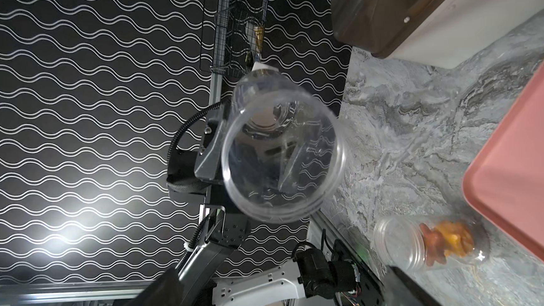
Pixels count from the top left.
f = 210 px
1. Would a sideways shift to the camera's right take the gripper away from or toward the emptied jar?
Toward.
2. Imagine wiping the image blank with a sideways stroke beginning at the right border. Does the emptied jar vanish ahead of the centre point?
Yes.
